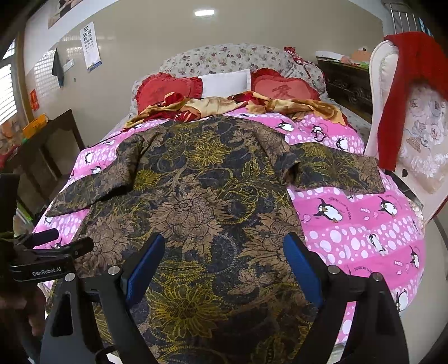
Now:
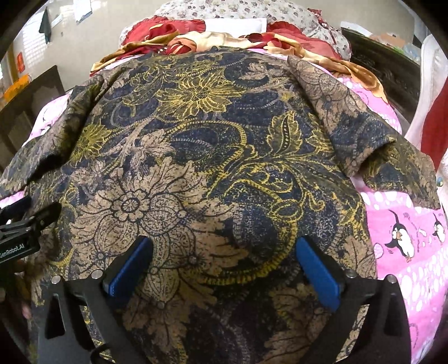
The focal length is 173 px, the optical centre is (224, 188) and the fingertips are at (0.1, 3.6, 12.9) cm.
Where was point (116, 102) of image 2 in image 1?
[158, 157]
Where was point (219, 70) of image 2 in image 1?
[217, 137]
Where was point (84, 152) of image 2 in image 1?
[145, 185]
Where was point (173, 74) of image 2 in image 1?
[191, 140]
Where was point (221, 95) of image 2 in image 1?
[219, 154]
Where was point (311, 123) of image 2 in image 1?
[265, 162]
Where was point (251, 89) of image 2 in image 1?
[234, 148]
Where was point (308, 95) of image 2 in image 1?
[263, 147]
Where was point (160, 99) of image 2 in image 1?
[187, 157]
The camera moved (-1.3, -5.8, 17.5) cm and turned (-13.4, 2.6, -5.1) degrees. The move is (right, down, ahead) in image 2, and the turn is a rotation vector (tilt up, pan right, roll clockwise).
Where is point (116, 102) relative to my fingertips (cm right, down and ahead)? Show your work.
In image 1: (158, 157)
Lens distortion: too large to triangulate
Estimated depth ≈ 19.4 cm
Right of the camera ≈ -16.0 cm
Down from the camera ≈ -12.7 cm
Offset = (right, down, depth) - fingertips = (-16.0, -12.7, 19.4) - (0.1, 3.6, 12.9) = (-16.1, -16.3, 6.5) cm
Would closing now pinch that exact spot? no
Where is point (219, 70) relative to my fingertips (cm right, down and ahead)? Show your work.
In image 1: (217, 137)
Lens distortion: too large to triangulate
Estimated depth ≈ 18.7 cm
Right of the camera ≈ -0.7 cm
Down from the camera ≈ -15.4 cm
Offset = (right, down, depth) - fingertips = (-0.7, -15.4, 18.7) - (0.1, 3.6, 12.9) = (-0.8, -19.0, 5.8) cm
Would closing now pinch that exact spot? no
